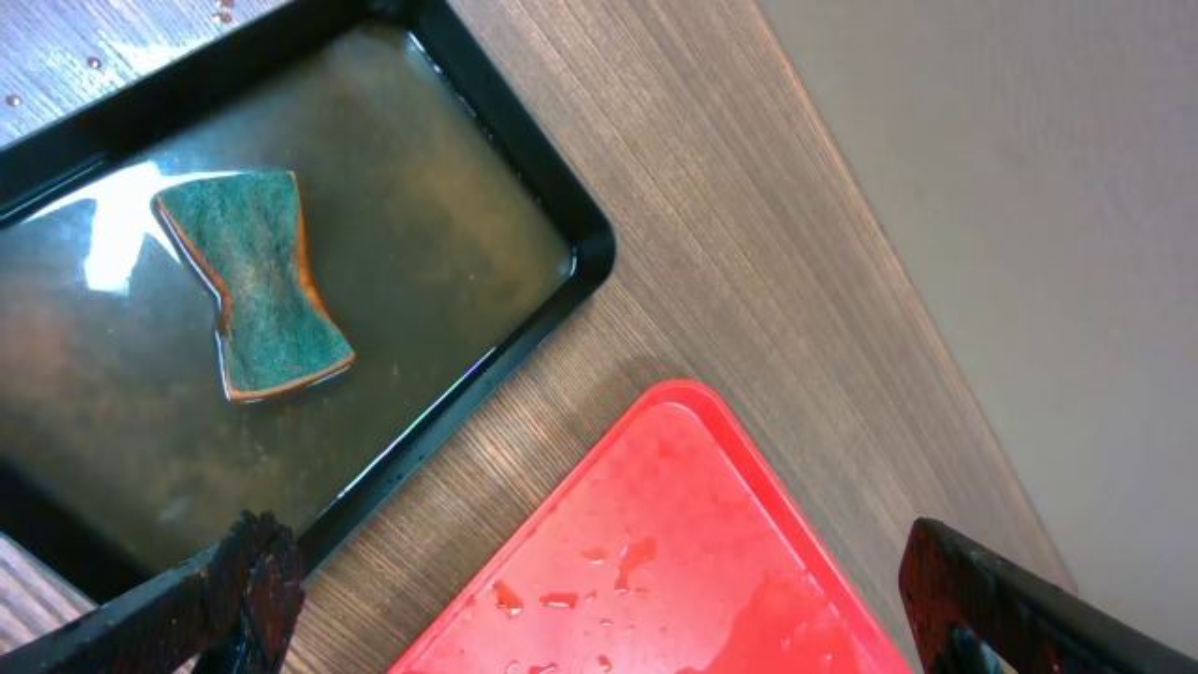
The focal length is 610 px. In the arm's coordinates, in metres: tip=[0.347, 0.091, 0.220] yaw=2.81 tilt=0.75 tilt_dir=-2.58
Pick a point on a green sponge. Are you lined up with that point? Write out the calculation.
Green sponge: pixel (253, 281)
Spot straight below the gripper: (361, 449)
Offset right in the picture ≈ -0.050 m
Offset up in the picture ≈ 0.072 m
Picture right, in the arm's axes = (cos(yaw), sin(yaw)) = (cos(2.81), sin(2.81)) = (-0.946, 0.326)
Picture up, in the arm's axes = (-sin(yaw), cos(yaw)) = (-0.326, -0.946)
Move = offset right · picture right + offset up · picture up = -0.050 · (-0.946, 0.326) + 0.072 · (-0.326, -0.946) = (0.024, -0.084) m
New position = tip + move = (0.347, 0.091) + (0.024, -0.084) = (0.371, 0.007) m
Length of the move = √(0.024² + (-0.084)²) = 0.087 m
Lined up (within 0.02 m)? 0.087 ≥ 0.02, so no
